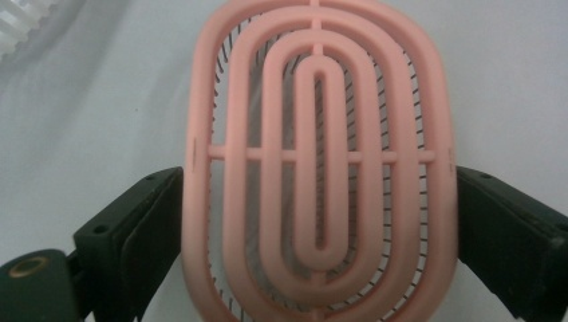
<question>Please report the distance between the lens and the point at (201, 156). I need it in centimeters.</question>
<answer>Around 7.2 cm.</answer>
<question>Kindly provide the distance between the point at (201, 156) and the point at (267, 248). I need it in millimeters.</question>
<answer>Around 29 mm.</answer>
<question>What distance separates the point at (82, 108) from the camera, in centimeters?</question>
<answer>Around 11.1 cm.</answer>
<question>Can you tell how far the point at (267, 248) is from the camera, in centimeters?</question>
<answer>Around 7.6 cm.</answer>
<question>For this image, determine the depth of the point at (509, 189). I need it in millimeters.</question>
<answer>Around 70 mm.</answer>
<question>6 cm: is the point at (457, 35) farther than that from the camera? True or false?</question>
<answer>True.</answer>
